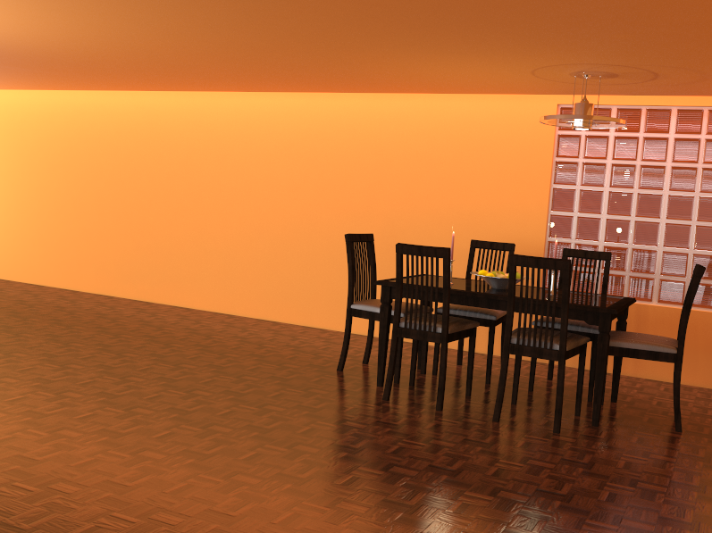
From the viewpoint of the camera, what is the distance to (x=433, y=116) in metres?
5.55

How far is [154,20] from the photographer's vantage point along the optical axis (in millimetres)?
3466

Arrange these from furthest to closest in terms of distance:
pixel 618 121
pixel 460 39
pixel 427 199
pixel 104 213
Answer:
1. pixel 104 213
2. pixel 427 199
3. pixel 618 121
4. pixel 460 39

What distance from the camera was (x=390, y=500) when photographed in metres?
2.67

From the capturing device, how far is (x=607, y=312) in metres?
3.69

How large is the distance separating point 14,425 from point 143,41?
1.97 meters

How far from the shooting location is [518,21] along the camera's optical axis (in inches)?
118

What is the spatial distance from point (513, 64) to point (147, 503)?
263cm

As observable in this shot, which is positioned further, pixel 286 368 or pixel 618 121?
pixel 286 368

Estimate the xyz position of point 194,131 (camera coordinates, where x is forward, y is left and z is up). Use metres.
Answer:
(6.49, 1.32, 1.10)

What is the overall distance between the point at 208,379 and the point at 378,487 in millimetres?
1643

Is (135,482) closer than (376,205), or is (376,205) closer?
(135,482)

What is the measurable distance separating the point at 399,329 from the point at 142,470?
1.58 m

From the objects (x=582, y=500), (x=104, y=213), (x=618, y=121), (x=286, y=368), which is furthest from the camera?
(x=104, y=213)

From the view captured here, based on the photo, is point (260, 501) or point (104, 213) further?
point (104, 213)

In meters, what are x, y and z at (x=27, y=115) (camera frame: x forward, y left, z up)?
(7.32, 3.02, 1.39)

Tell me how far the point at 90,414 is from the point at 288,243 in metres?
2.90

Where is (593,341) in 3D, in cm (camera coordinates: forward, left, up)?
(425, -128, -40)

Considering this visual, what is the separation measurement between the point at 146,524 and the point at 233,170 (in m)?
4.27

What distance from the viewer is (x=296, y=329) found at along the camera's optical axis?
19.4 ft

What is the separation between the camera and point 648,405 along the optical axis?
14.0ft

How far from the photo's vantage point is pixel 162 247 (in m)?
6.69

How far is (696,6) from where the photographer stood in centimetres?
259
